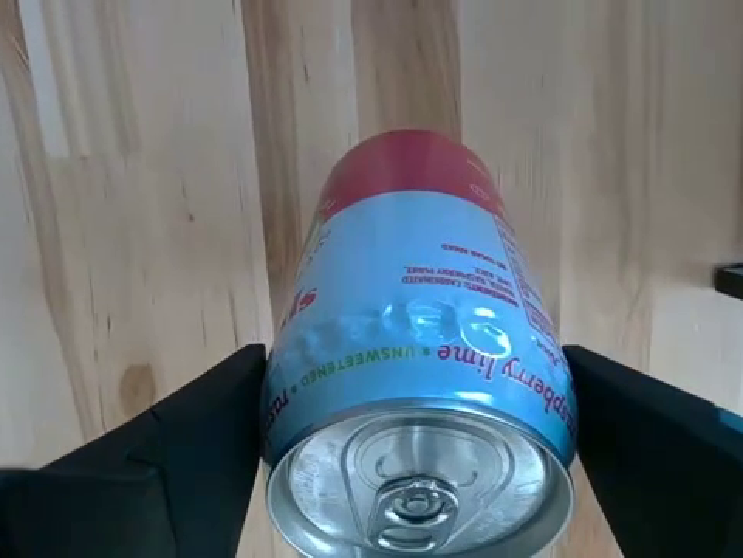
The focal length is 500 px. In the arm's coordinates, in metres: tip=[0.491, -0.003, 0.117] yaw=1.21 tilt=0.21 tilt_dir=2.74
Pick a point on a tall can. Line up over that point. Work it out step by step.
Tall can: at (421, 409)
Going straight down, the gripper lands at: (426, 365)
Gap right in the image ≈ -0.005 m
Gap up in the image ≈ 0.004 m
Image right, in the arm's axes = (cos(yaw), sin(yaw)) = (cos(1.21), sin(1.21)) = (0.353, 0.936)
Image up, in the arm's axes = (-sin(yaw), cos(yaw)) = (-0.936, 0.353)
Move = gap right × image right + gap up × image up = -0.005 × (0.353, 0.936) + 0.004 × (-0.936, 0.353) = (-0.006, -0.003) m
Target = tip + move = (0.491, -0.003) + (-0.006, -0.003) = (0.485, -0.006) m
Distance to move = √((-0.006)² + (-0.003)²) = 0.007 m
Lined up already (within 0.02 m)? 0.007 < 0.02, so yes
